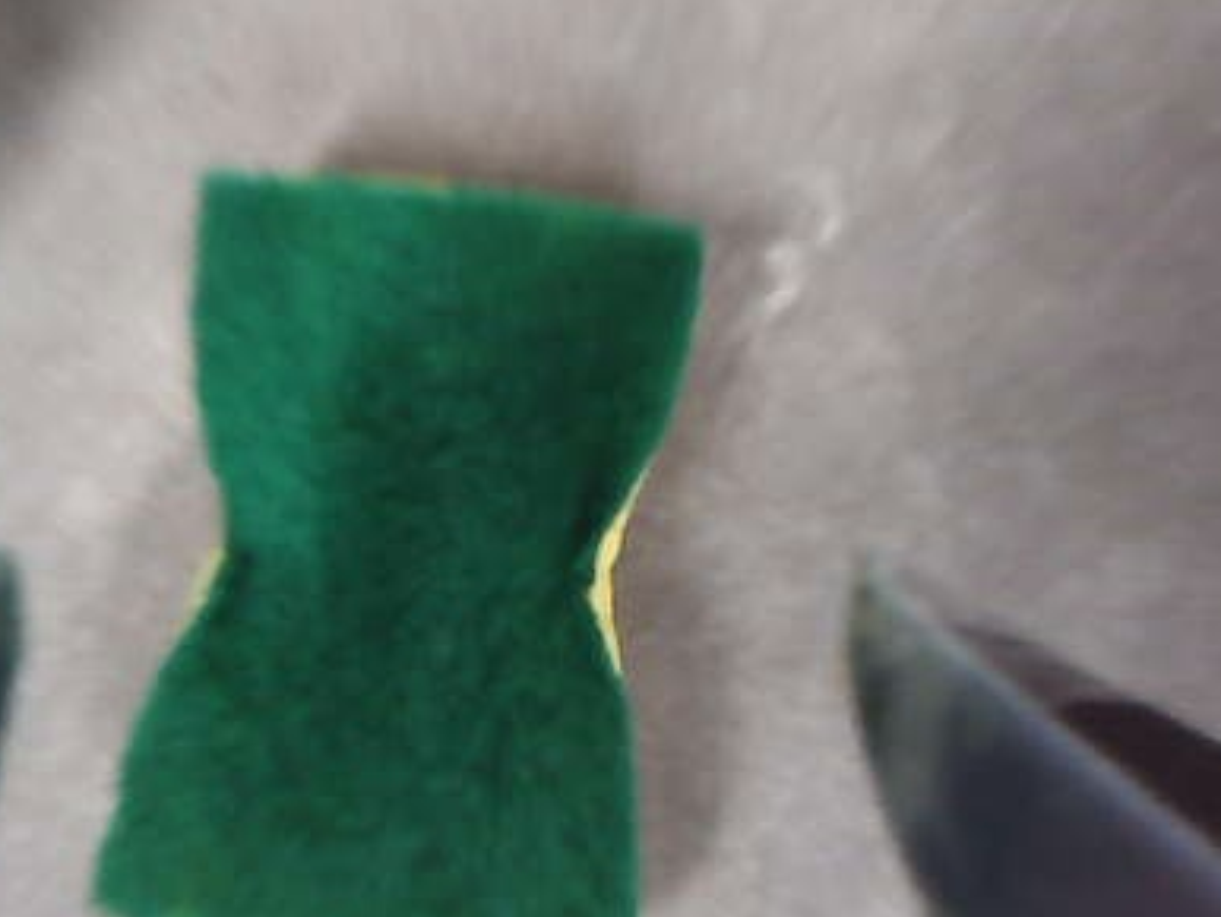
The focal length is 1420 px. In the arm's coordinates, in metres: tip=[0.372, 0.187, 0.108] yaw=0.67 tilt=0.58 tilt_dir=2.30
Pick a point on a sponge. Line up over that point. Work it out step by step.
Sponge: pixel (381, 773)
Going straight down, the gripper lands at: (458, 640)
Offset right in the image ≈ -0.009 m
Offset up in the image ≈ -0.017 m
Image right, in the arm's axes = (cos(yaw), sin(yaw)) = (cos(0.67), sin(0.67)) = (0.784, 0.621)
Image up, in the arm's axes = (-sin(yaw), cos(yaw)) = (-0.621, 0.784)
Move = offset right * image right + offset up * image up = -0.009 * (0.784, 0.621) + (-0.017) * (-0.621, 0.784) = (0.004, -0.019) m
Goal = tip + move = (0.372, 0.187) + (0.004, -0.019) = (0.376, 0.168) m
Distance to move = sqrt(0.004^2 + (-0.019)^2) = 0.019 m
Lined up before the move (within 0.02 m)? 0.019 < 0.02, so yes
